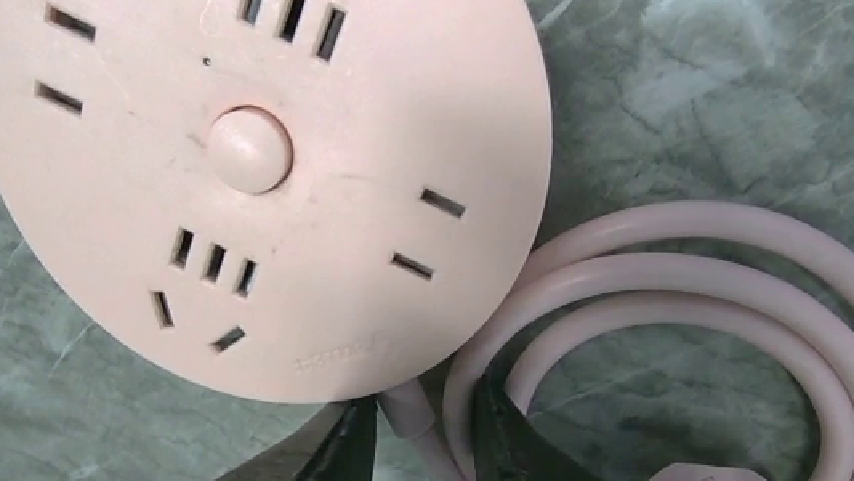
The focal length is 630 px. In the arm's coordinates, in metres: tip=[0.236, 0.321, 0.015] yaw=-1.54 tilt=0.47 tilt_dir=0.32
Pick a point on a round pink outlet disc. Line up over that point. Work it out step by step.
Round pink outlet disc: at (247, 143)
Where the gripper would land: (422, 394)
Error right in the image ≈ -0.023 m
Error up in the image ≈ 0.062 m
Image right, in the arm's axes = (cos(yaw), sin(yaw)) = (cos(-1.54), sin(-1.54)) = (0.031, -1.000)
Image up, in the arm's axes = (-sin(yaw), cos(yaw)) = (1.000, 0.031)
Move = error right × image right + error up × image up = -0.023 × (0.031, -1.000) + 0.062 × (1.000, 0.031) = (0.061, 0.025) m
Target = tip + move = (0.236, 0.321) + (0.061, 0.025) = (0.297, 0.346) m
Length of the move = √(0.061² + 0.025²) = 0.066 m
Lined up to begin with (within 0.02 m)? 0.066 ≥ 0.02, so no
